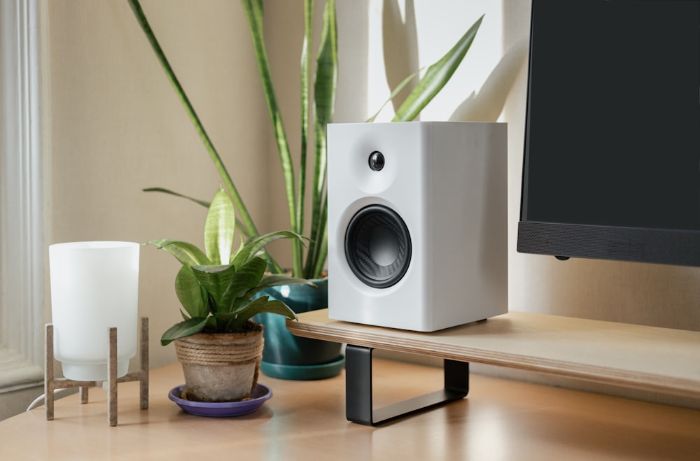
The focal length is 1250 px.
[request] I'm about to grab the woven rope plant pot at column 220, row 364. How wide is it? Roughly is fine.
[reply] 0.1 m
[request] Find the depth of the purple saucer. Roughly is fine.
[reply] 1.5 m
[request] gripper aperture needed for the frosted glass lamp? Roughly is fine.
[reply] 0.1 m
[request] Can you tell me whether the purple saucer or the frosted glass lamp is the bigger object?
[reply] the frosted glass lamp
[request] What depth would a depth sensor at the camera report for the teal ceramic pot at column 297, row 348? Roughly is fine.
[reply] 1.7 m
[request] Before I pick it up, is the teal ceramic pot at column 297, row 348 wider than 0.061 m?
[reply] yep
